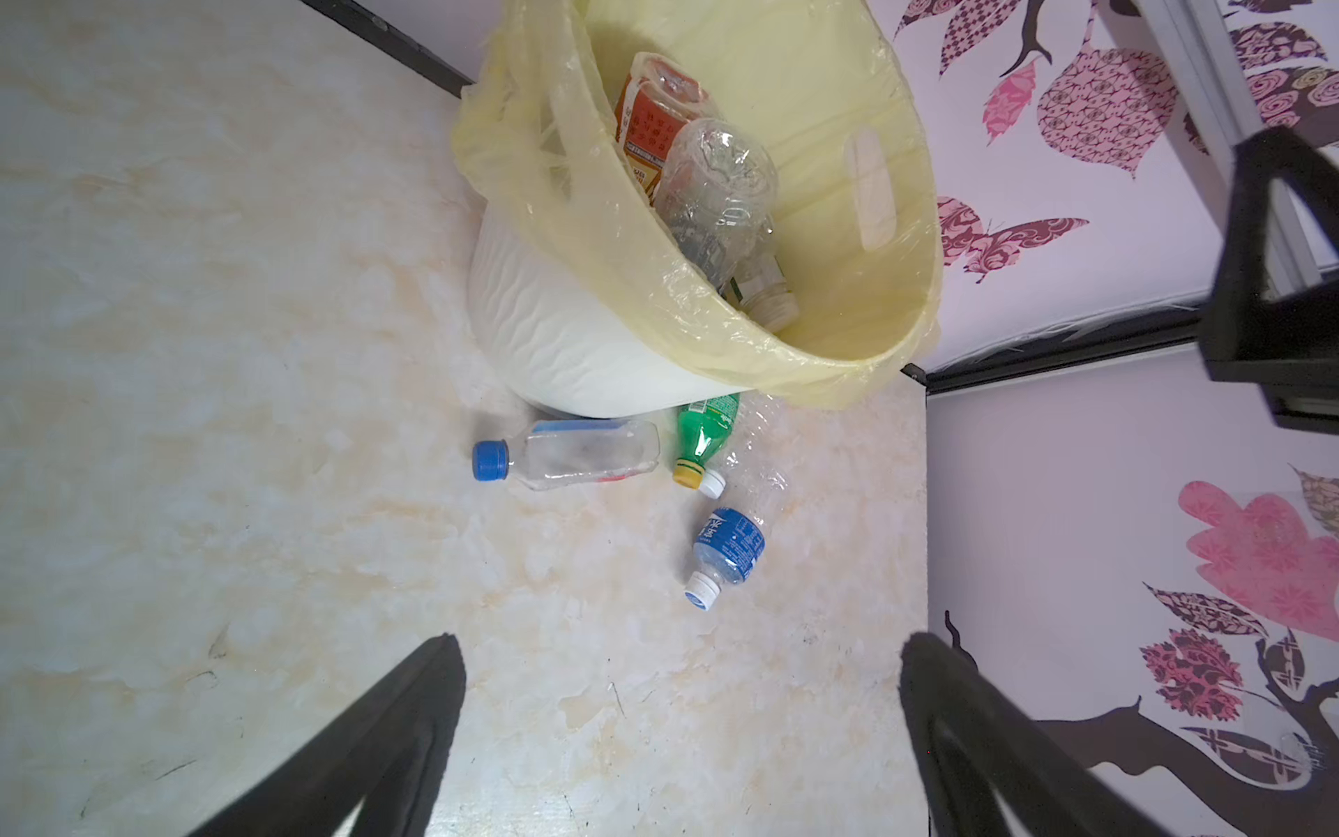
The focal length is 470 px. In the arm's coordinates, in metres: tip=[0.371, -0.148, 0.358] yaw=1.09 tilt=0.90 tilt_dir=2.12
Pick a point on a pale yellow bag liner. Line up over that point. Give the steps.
Pale yellow bag liner: at (792, 62)
Going straight down, the gripper lands at: (436, 571)
Error right in the picture ≈ 0.164 m
Error up in the picture ≈ 0.336 m
Picture right, in the arm's axes = (cos(yaw), sin(yaw)) = (cos(1.09), sin(1.09)) = (0.462, 0.887)
Picture up, in the arm's axes = (-sin(yaw), cos(yaw)) = (-0.887, 0.462)
Move = error right · picture right + error up · picture up = 0.164 · (0.462, 0.887) + 0.336 · (-0.887, 0.462) = (-0.222, 0.301) m
New position = tip + move = (0.371, -0.148) + (-0.222, 0.301) = (0.149, 0.153) m
Distance to move = √((-0.222)² + 0.301²) = 0.374 m
Lined up to begin with (within 0.02 m)? 0.374 ≥ 0.02, so no
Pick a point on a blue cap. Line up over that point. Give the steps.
Blue cap: at (490, 451)
Going straight down, the gripper lands at: (436, 571)
Error right in the picture ≈ 0.024 m
Error up in the picture ≈ 0.087 m
Picture right, in the arm's axes = (cos(yaw), sin(yaw)) = (cos(1.09), sin(1.09)) = (0.462, 0.887)
Picture up, in the arm's axes = (-sin(yaw), cos(yaw)) = (-0.887, 0.462)
Move = error right · picture right + error up · picture up = 0.024 · (0.462, 0.887) + 0.087 · (-0.887, 0.462) = (-0.066, 0.061) m
New position = tip + move = (0.371, -0.148) + (-0.066, 0.061) = (0.305, -0.087) m
Distance to move = √((-0.066)² + 0.061²) = 0.090 m
Lined up to begin with (within 0.02 m)? 0.090 ≥ 0.02, so no
